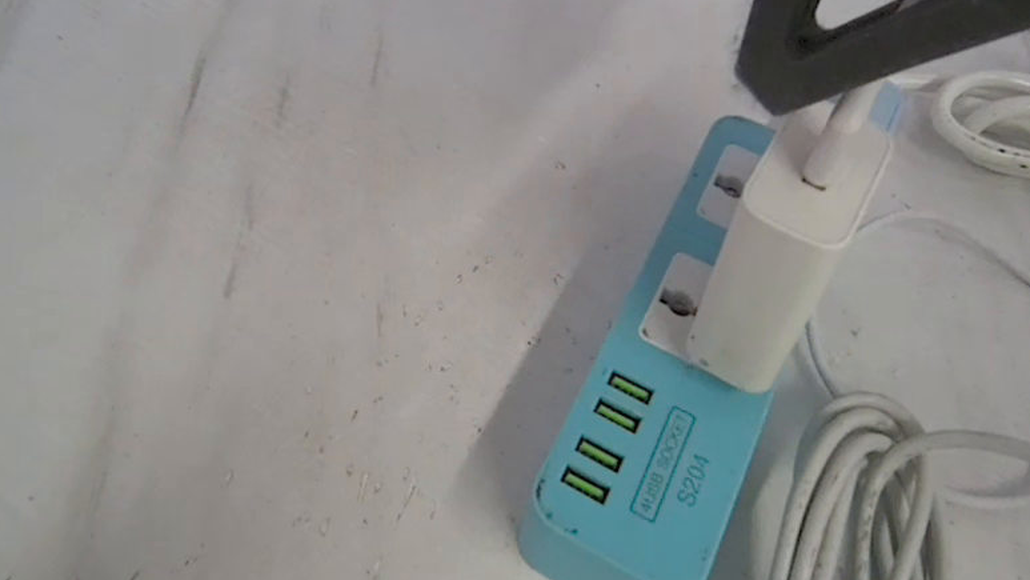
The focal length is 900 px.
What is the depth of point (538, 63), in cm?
38.4
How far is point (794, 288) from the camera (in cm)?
22.4
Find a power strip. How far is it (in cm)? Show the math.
Pixel: (640, 478)
Edge pixels: (608, 333), (767, 409)
Span in the image = sqrt((767 - 608)^2 + (409 - 333)^2) = 176 px
Actual span ≈ 4.9 cm
Distance = focal length * actual span / span in the image = 900 * 4.9 / 176 = 25.1 cm
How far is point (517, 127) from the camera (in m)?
0.362
